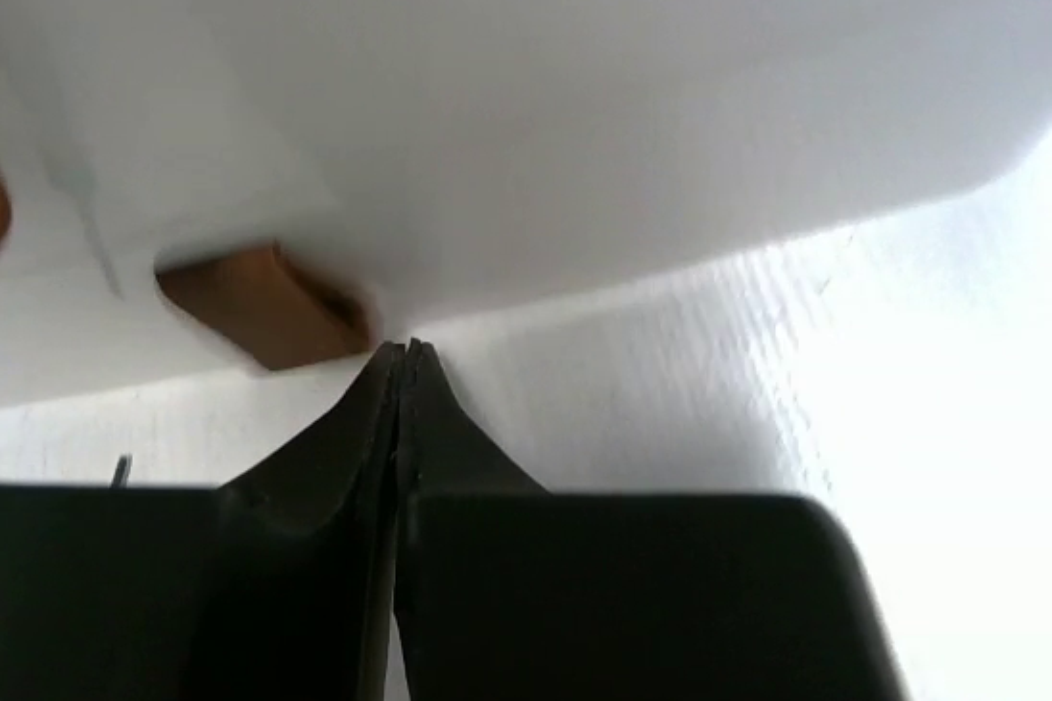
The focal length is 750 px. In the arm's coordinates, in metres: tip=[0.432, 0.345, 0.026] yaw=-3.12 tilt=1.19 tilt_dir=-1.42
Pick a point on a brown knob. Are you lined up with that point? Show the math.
Brown knob: pixel (267, 306)
Spot straight below the gripper: (406, 362)
Error right in the image ~ -0.009 m
Error up in the image ~ 0.002 m
Image right, in the arm's axes = (cos(yaw), sin(yaw)) = (cos(-3.12), sin(-3.12)) = (-1.000, -0.022)
Image up, in the arm's axes = (-sin(yaw), cos(yaw)) = (0.022, -1.000)
Move = error right * image right + error up * image up = -0.009 * (-1.000, -0.022) + 0.002 * (0.022, -1.000) = (0.009, -0.002) m
Target = tip + move = (0.432, 0.345) + (0.009, -0.002) = (0.441, 0.343) m
Length of the move = sqrt(0.009**2 + (-0.002)**2) = 0.009 m
Lined up (within 0.02 m)? 0.009 < 0.02, so yes
